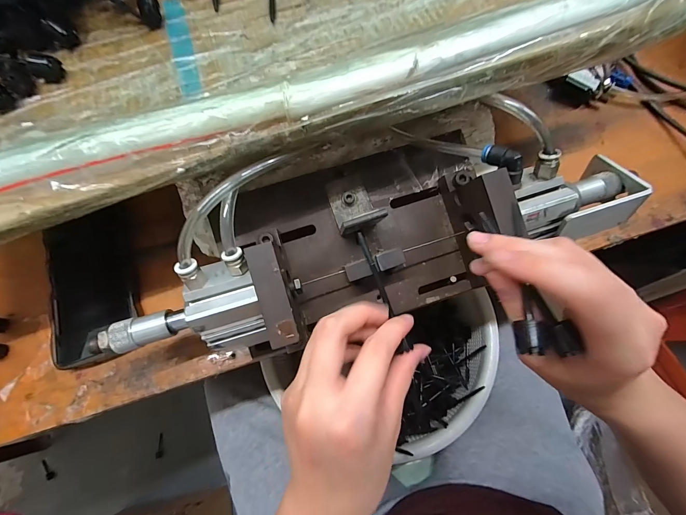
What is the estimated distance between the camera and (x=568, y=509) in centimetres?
33.0

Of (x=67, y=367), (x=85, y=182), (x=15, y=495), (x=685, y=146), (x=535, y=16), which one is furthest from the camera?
(x=15, y=495)

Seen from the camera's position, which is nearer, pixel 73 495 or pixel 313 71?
pixel 313 71

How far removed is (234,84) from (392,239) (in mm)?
174

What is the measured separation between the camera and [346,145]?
0.30 m

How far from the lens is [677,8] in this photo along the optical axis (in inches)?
9.16

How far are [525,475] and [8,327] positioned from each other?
577 millimetres

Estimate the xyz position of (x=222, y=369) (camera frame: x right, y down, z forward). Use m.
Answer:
(-0.113, 0.106, 0.287)

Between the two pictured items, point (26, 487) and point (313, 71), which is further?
point (26, 487)

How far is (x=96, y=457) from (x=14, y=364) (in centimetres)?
86.4

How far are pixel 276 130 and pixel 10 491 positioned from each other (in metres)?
1.34

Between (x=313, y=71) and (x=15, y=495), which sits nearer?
(x=313, y=71)

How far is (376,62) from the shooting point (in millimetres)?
202

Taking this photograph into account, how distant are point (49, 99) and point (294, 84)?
0.18 meters

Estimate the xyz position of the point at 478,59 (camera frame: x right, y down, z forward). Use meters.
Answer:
(0.093, -0.136, 0.210)

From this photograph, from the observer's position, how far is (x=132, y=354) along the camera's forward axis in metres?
0.29

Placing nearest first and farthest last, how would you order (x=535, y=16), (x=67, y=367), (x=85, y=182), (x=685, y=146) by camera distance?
(x=85, y=182), (x=535, y=16), (x=67, y=367), (x=685, y=146)

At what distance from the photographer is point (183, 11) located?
245 millimetres

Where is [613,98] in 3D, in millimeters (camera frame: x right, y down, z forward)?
(331, -195, 375)

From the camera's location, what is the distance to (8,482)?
86.2 cm

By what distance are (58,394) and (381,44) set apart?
16.17 inches

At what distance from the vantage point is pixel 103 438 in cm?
89.9

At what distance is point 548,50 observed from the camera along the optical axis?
0.22m
